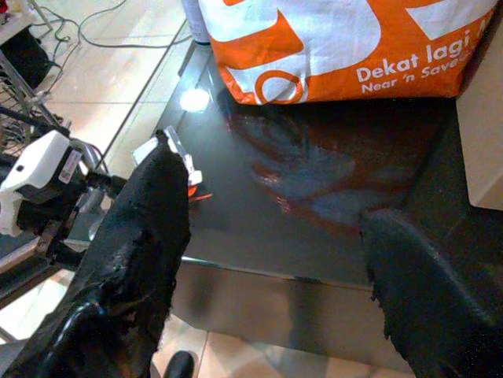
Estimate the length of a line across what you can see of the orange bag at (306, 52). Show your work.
Real span ~ 26.7 cm
Endpoints: (214, 52), (472, 52)
Span in pixels = 472 - 214 = 258 px
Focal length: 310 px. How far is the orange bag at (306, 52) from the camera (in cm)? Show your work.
Distance = focal length * real span / span in pixels = 310 * 26.7 / 258 = 32.1 cm
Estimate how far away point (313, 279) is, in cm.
27.3
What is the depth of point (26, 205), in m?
0.229
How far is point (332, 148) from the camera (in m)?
0.351
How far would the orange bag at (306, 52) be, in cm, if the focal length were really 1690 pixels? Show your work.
Distance = focal length * real span / span in pixels = 1690 * 26.7 / 258 = 174.9 cm
